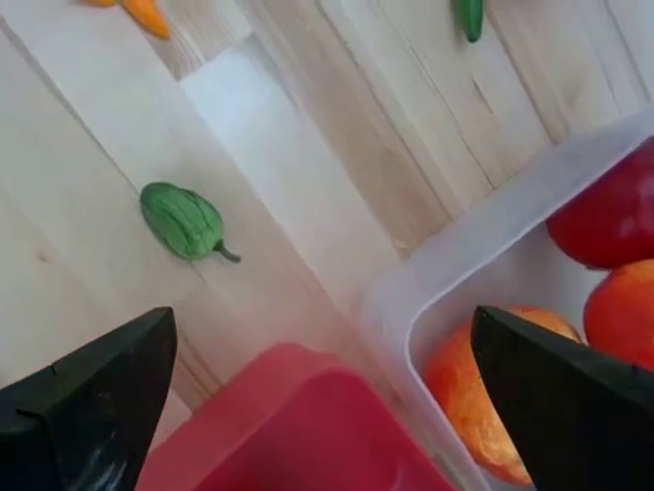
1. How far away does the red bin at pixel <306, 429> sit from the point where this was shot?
0.229 m
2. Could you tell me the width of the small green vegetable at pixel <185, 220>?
0.027 m
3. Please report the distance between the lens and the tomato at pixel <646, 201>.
0.193 m
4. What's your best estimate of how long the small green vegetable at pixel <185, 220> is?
0.050 m
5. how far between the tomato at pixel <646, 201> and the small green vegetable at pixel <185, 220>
0.199 m
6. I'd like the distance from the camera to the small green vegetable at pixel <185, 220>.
0.190 m
